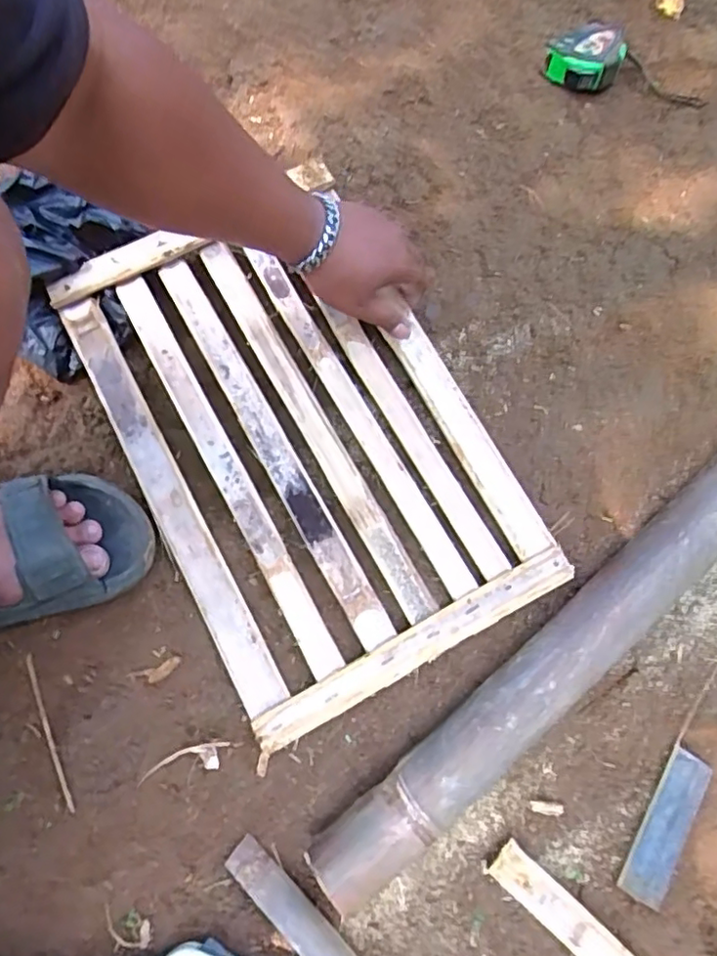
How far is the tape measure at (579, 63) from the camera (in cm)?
67.0
